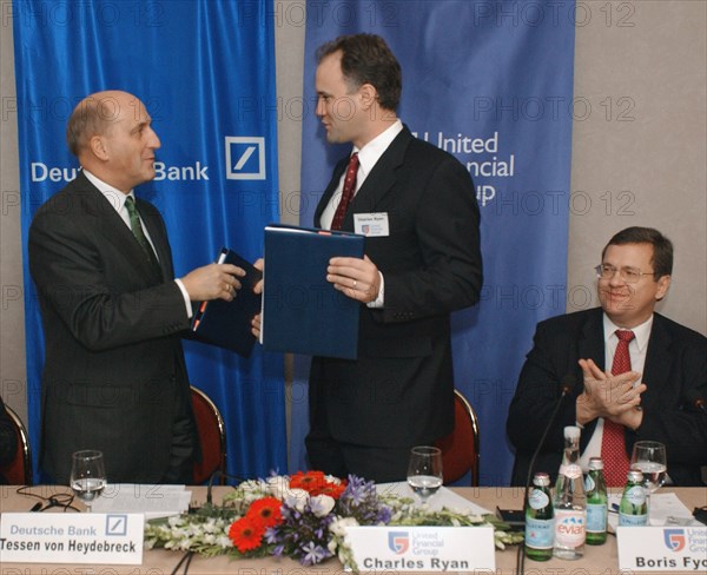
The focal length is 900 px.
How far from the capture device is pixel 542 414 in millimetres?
3498

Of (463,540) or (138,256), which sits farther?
(138,256)

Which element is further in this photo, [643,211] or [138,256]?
[643,211]

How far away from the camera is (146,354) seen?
341cm

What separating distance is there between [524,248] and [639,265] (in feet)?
3.31

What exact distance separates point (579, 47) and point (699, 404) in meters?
2.48

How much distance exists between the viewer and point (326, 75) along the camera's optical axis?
11.6ft

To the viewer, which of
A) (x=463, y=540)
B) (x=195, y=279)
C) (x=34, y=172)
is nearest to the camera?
(x=463, y=540)

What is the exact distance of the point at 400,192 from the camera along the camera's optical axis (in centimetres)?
336

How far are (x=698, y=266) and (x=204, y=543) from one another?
3.34 metres

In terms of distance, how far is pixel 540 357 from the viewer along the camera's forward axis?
3699 mm

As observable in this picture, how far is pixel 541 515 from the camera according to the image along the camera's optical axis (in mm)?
2248

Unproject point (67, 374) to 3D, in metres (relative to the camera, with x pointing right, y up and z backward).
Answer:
(-1.05, -0.32, -3.32)

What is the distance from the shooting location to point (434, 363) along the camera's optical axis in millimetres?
3463

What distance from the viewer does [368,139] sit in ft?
11.5

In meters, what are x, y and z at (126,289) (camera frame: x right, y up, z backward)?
(-0.84, -0.01, -3.33)

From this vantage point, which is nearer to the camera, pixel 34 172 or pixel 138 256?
pixel 138 256

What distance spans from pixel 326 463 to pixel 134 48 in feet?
7.22

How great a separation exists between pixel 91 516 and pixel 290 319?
4.00 feet

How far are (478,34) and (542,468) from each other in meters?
2.15

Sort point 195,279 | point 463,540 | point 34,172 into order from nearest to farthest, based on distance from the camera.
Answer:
point 463,540, point 195,279, point 34,172

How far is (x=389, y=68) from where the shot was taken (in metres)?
3.51

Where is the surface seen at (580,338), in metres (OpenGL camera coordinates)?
(0.92, -0.21, -3.67)
